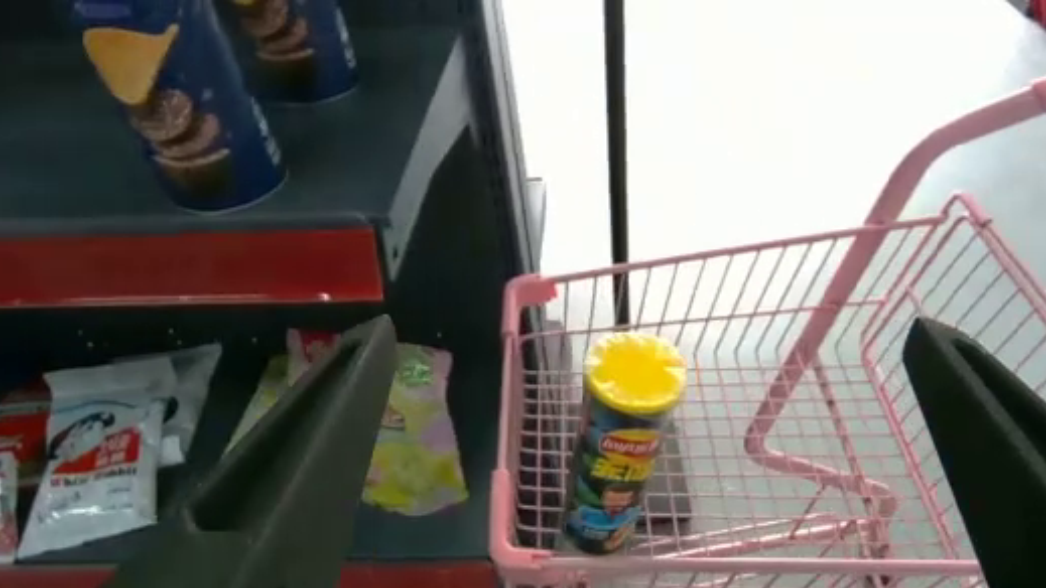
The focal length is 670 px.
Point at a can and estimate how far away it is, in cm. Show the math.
Position in the image: (635, 369)
Endpoints: (578, 437), (658, 449)
Size in the image = √((658 − 578)² + (449 − 437)²) = 81 px
Real size ≈ 5.8 cm
Distance = focal length × real size / size in the image = 670 × 5.8 / 81 = 48.0 cm
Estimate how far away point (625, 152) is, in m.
0.877
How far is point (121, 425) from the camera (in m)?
0.760
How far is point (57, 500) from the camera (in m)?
0.724
